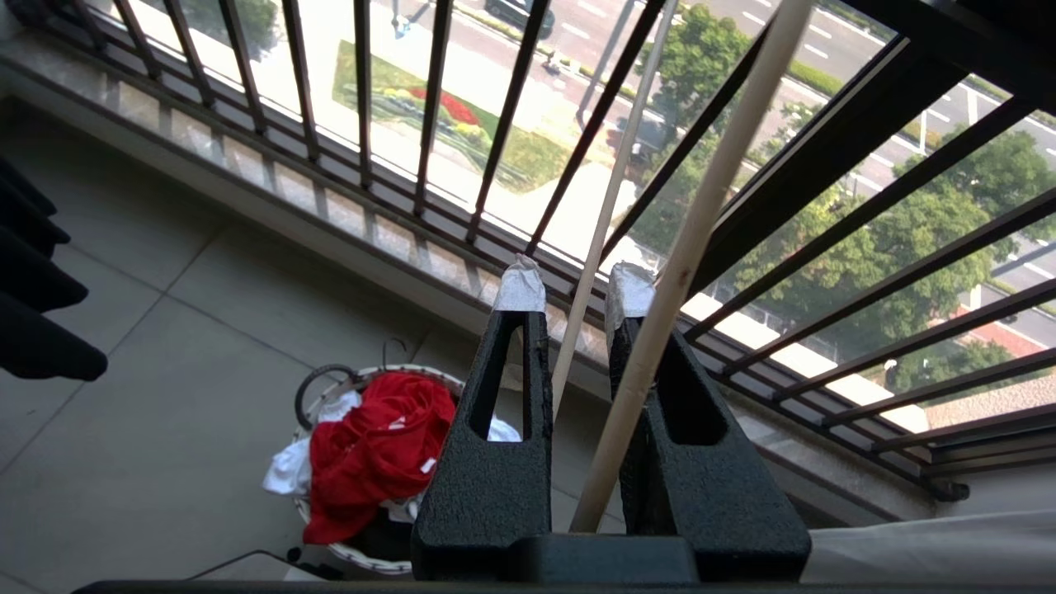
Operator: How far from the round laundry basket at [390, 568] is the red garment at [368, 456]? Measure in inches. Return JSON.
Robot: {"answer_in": 7.5}
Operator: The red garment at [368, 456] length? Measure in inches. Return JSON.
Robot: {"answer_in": 11.4}
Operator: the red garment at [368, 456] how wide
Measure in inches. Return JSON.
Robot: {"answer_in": 6.3}
